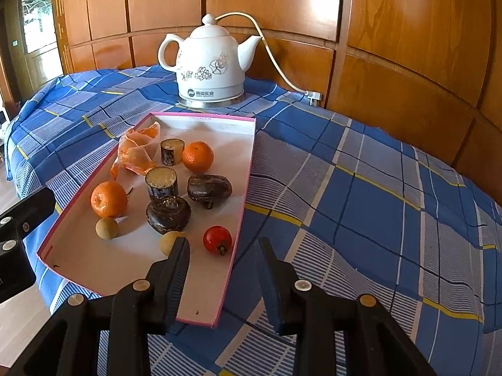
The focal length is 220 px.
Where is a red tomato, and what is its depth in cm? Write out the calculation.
Position in the image: (217, 240)
Endpoints: (203, 237), (232, 242)
Apparent size = √((232 - 203)² + (242 - 237)²) = 29 px
Real size ≈ 2.6 cm
Distance from the camera = focal length · real size / apparent size = 220 · 2.6 / 29 = 19.7 cm
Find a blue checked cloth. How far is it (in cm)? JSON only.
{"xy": [364, 212], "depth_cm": 24.5}
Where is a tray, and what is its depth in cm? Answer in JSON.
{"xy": [102, 266], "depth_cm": 18.7}
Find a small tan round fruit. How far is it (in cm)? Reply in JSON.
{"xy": [108, 228], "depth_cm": 19.9}
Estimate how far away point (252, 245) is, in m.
0.211
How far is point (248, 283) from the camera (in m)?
0.181
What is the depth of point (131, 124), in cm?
40.4
